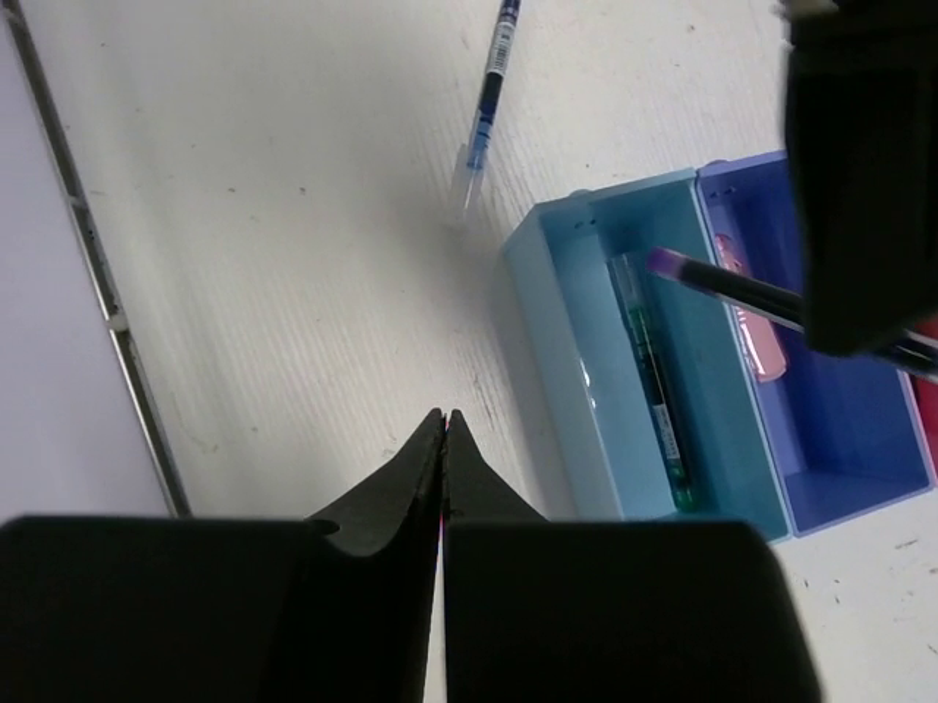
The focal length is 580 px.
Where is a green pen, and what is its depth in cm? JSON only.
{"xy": [623, 274], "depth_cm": 30.8}
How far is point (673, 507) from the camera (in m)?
0.311
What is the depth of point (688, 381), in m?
0.290
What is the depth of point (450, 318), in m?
0.302
